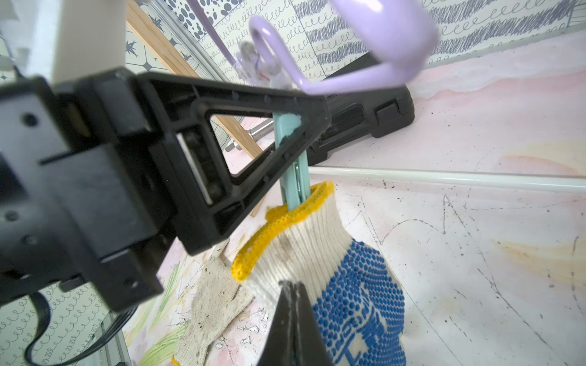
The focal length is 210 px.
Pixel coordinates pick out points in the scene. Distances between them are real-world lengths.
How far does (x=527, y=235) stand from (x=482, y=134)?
0.134 metres

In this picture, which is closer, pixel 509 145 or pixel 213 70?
pixel 509 145

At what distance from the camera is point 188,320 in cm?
39.5

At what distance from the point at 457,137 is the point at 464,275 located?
0.593 feet

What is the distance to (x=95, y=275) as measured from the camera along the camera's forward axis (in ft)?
0.186

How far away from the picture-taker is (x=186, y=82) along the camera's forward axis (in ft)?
0.249

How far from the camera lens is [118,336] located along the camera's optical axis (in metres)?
0.488

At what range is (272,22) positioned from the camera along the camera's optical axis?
50.7 centimetres

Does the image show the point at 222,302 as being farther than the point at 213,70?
No

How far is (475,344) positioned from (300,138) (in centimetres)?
24.1

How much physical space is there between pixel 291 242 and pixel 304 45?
1.796ft

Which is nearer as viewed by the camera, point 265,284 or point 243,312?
point 265,284

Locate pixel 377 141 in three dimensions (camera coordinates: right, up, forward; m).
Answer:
(0.159, 0.064, 0.374)

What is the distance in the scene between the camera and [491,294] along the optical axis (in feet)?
0.641

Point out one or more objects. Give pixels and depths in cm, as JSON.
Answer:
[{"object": "clip", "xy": [291, 177], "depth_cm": 11.2}, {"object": "dotted glove", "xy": [358, 301], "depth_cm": 10.3}]

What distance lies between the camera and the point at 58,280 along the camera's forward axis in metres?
0.078

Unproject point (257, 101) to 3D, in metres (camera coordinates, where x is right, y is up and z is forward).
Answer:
(-0.015, 0.033, 0.093)

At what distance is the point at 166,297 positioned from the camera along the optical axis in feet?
1.537
